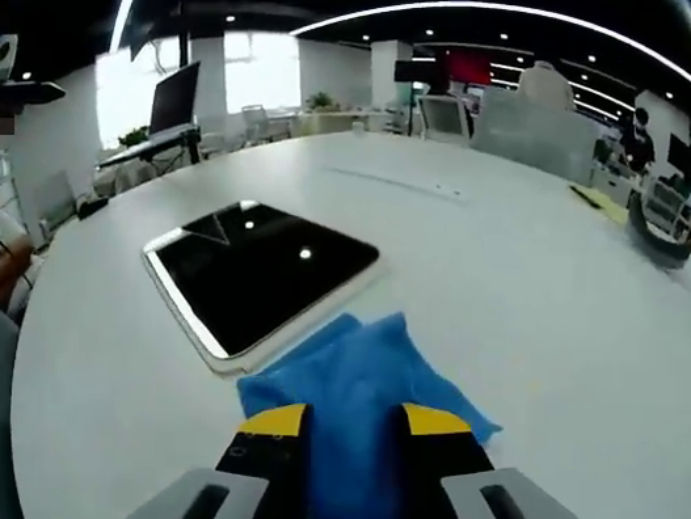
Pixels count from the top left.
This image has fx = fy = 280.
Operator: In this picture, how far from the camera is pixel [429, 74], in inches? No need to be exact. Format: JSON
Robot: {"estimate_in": 117}
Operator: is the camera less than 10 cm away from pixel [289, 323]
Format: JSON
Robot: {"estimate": false}
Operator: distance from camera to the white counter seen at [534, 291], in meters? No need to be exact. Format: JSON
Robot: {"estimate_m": 0.20}
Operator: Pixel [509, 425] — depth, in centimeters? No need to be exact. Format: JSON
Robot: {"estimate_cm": 10}
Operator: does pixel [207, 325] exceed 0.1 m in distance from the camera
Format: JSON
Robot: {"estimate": true}
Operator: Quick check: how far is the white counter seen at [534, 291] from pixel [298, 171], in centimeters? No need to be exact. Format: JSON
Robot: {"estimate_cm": 45}
